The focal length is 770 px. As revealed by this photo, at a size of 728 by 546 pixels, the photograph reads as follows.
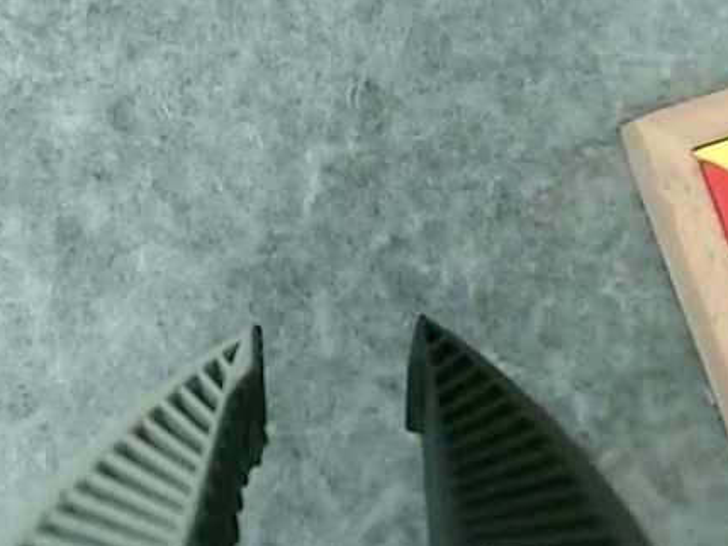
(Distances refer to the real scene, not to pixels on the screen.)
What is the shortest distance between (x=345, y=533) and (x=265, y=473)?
1.9cm

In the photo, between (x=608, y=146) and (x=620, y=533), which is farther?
(x=608, y=146)

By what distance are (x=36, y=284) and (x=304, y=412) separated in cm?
5.9

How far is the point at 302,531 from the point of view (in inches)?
5.96

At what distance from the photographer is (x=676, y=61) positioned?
0.543 ft

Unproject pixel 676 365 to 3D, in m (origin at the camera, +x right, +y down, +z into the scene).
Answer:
(0.063, 0.019, 0.160)

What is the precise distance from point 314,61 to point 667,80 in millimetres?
74

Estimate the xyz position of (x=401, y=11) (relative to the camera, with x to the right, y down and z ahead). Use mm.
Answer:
(8, -55, 161)

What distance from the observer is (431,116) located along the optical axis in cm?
16.0

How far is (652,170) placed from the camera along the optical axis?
15.5 cm

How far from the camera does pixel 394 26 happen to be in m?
0.161

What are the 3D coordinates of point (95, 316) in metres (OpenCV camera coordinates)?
(-0.053, 0.009, 0.150)

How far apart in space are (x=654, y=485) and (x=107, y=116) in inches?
5.21

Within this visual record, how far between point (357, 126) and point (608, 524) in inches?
3.73

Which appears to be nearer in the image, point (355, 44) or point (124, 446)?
point (124, 446)

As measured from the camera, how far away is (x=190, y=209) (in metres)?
0.153

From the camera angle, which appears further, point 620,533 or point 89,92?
point 89,92

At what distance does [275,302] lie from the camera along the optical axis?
6.05 inches

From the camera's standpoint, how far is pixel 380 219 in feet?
0.515

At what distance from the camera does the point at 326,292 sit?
155mm

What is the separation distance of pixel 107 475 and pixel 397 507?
0.074 metres
